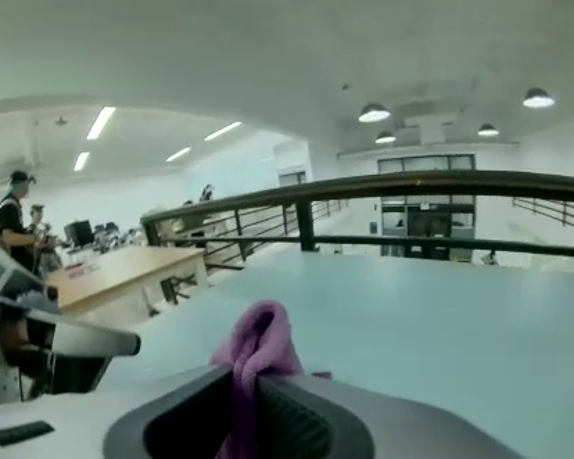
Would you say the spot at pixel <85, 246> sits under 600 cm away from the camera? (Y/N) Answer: Y.
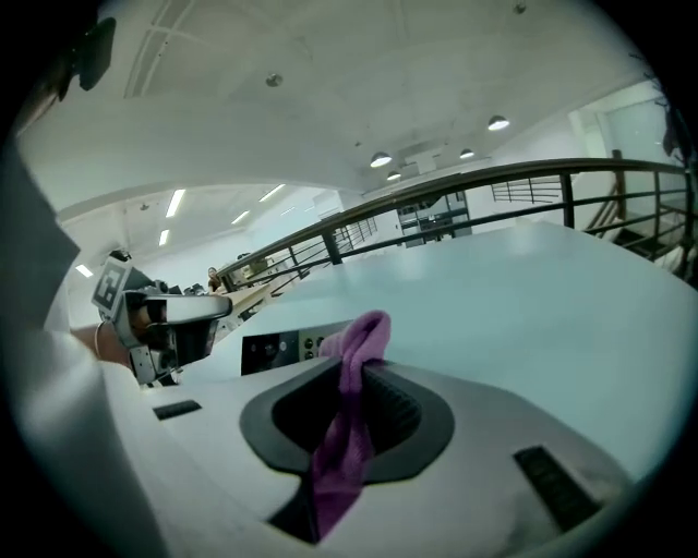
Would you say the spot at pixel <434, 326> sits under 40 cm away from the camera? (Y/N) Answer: Y.
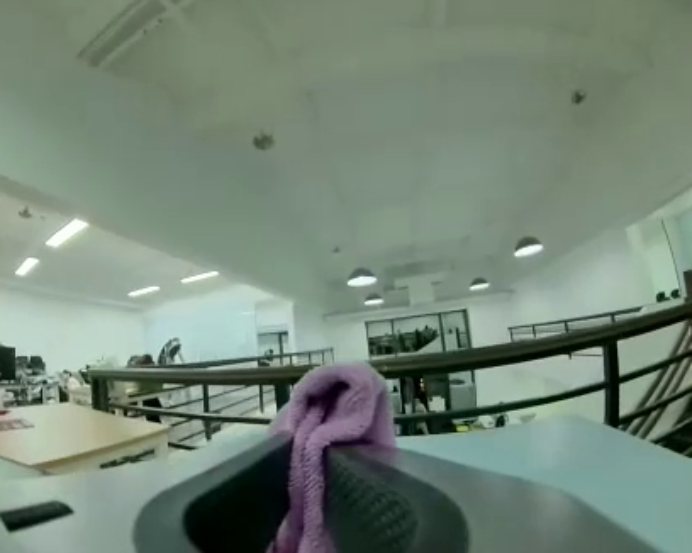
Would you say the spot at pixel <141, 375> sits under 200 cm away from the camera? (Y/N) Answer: Y.
